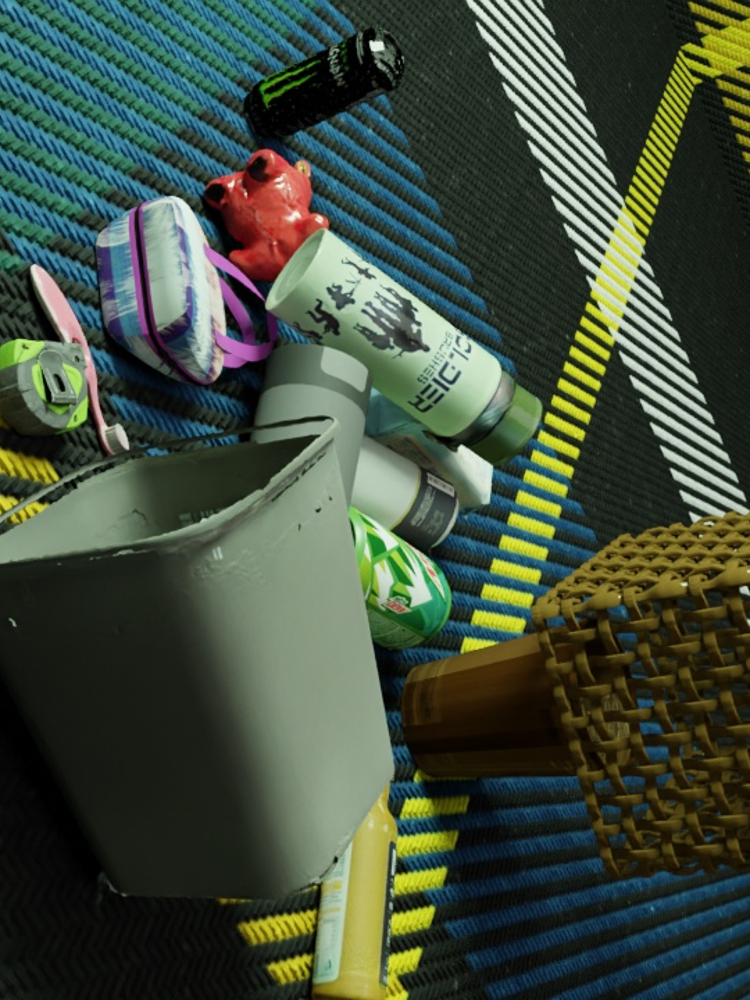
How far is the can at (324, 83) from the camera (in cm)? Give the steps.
Opposite edges: (245, 120), (402, 48)
Real span across the line of sight ≈ 14.4 cm
Span in the image = sqrt((402 - 245)^2 + (120 - 48)^2) = 173 px
Focal length ≈ 1270 px
Depth = focal length * real span / span in the image = 1270 * 14.4 / 173 = 105.7 cm
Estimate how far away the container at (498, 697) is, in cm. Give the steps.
Opposite edges: (401, 710), (557, 710)
Real span across the line of sight ≈ 13.3 cm
Span in the image = 557 - 401 = 156 px
Depth = focal length * real span / span in the image = 1270 * 13.3 / 156 = 108.3 cm
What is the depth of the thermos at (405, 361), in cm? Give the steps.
Opposite edges: (287, 262), (527, 443)
Real span across the line of sight ≈ 23.4 cm
Span in the image = sqrt((527 - 287)^2 + (443 - 262)^2) = 301 px
Depth = focal length * real span / span in the image = 1270 * 23.4 / 301 = 98.7 cm
